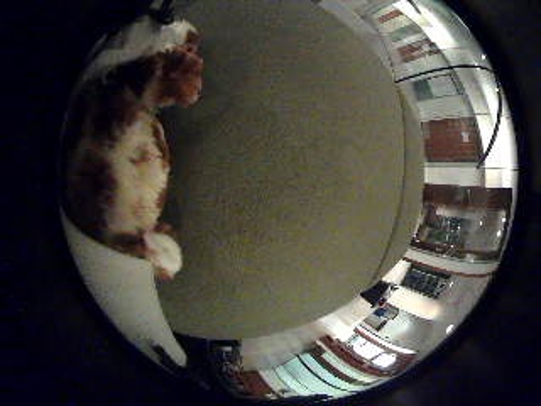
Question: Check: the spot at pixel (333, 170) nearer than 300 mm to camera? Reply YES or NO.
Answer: YES

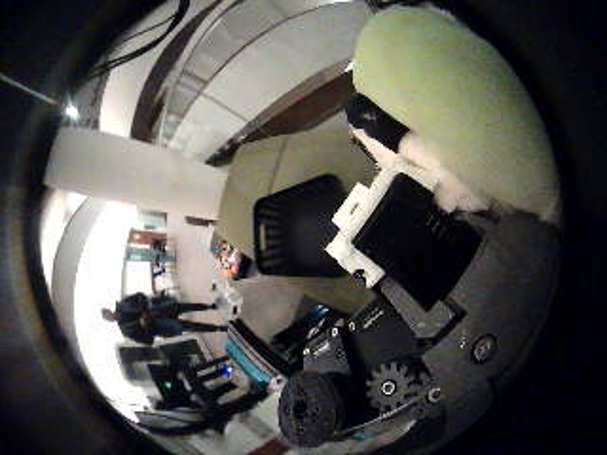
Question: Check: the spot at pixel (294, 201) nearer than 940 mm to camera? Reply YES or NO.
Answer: YES

